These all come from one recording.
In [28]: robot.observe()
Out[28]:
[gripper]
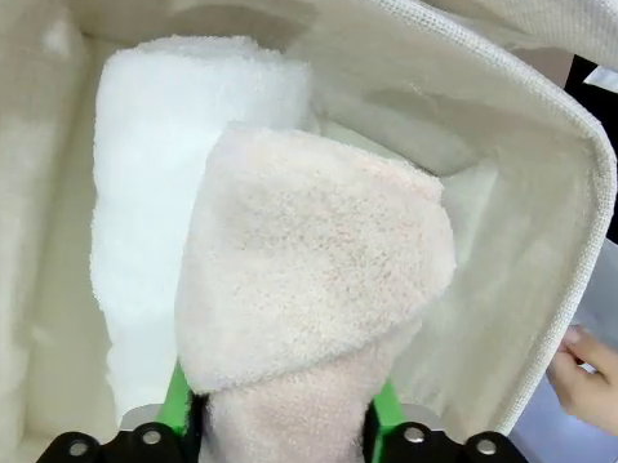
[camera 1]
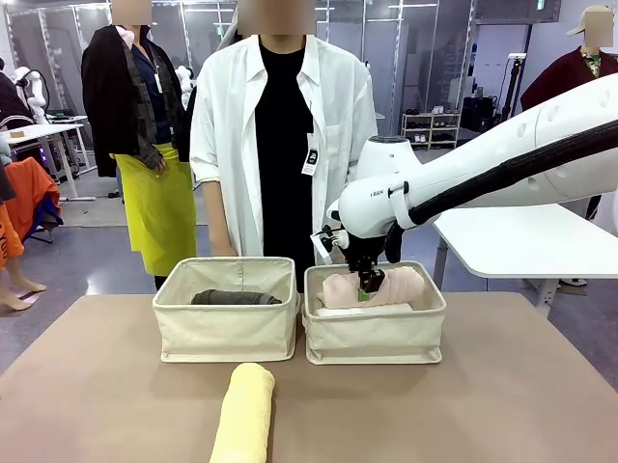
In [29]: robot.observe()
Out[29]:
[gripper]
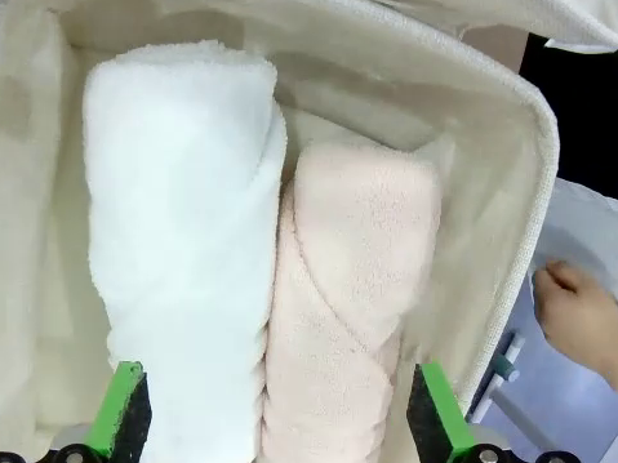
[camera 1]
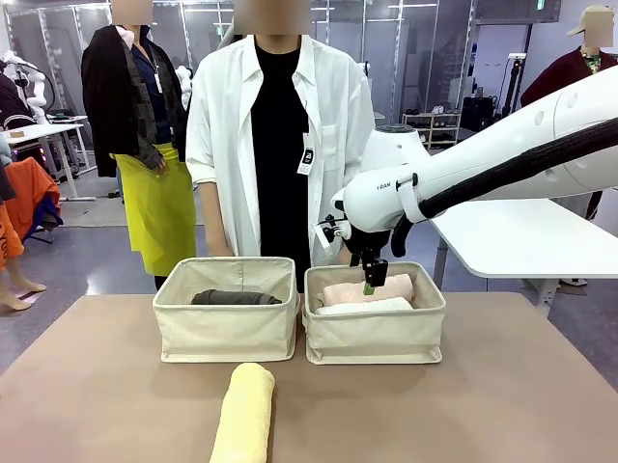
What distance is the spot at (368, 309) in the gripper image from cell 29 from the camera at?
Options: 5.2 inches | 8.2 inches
8.2 inches
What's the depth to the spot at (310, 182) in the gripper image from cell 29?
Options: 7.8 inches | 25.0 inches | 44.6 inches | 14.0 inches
7.8 inches
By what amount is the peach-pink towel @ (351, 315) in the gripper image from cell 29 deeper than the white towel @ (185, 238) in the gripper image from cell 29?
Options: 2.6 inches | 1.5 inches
1.5 inches
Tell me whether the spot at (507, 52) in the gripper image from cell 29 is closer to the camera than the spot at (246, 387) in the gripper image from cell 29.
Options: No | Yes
No
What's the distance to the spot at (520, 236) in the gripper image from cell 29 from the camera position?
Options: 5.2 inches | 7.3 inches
7.3 inches
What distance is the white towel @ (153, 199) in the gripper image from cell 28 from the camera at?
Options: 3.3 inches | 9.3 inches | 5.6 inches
5.6 inches
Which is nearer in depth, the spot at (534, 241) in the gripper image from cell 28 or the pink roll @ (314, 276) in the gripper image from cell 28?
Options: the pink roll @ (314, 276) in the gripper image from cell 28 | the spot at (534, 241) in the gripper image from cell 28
the pink roll @ (314, 276) in the gripper image from cell 28
